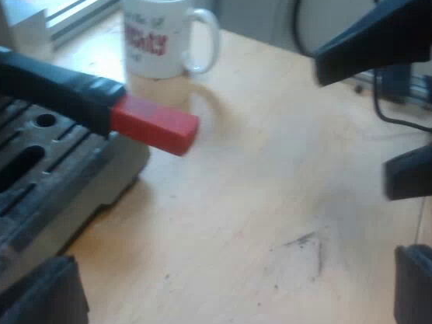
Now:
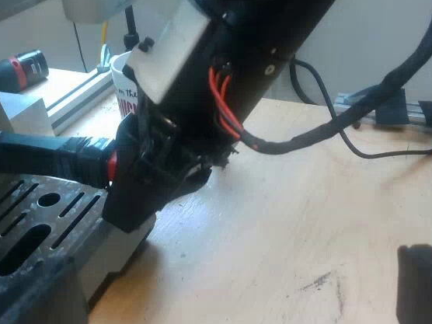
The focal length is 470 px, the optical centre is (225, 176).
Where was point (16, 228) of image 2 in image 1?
[10, 145]
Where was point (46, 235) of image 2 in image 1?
[40, 157]
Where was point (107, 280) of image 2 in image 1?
[97, 211]
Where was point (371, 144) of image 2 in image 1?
[369, 112]
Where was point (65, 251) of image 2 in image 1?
[60, 177]
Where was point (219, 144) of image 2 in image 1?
moved
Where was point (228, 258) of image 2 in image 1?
[217, 205]
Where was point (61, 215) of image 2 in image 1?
[57, 139]
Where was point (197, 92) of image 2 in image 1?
moved
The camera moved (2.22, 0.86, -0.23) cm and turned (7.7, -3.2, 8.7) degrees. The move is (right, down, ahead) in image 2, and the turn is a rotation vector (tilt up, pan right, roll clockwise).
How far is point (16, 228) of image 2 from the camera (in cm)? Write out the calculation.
In image 1: (10, 145)
Lens distortion: small
Corrected for the turn = (10, 145) rotated by (-7.7, 3.2, -8.7) degrees = (43, 238)
Shift in x = 43 − 16 = 27 px
Pixels from centre = 43 − 225 = -182 px
Depth = (focal length × move right − pixels from centre × move ahead) ÷ shift = (470 × 2.22 − (-182) × (-0.23)) ÷ 27 = (1043.4 − 41.86) ÷ 27 = 1001.54 ÷ 27 = 37.1 cm
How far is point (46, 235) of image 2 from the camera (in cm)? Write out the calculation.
In image 1: (40, 157)
Lens distortion: small
Corrected for the turn = (40, 157) rotated by (-7.7, 3.2, -8.7) degrees = (72, 246)
Shift in x = 72 − 46 = 26 px
Pixels from centre = 72 − 225 = -153 px
Depth = (focal length × move right − pixels from centre × move ahead) ÷ shift = (470 × 2.22 − (-153) × (-0.23)) ÷ 26 = (1043.4 − 35.19) ÷ 26 = 1008.21 ÷ 26 = 38.8 cm
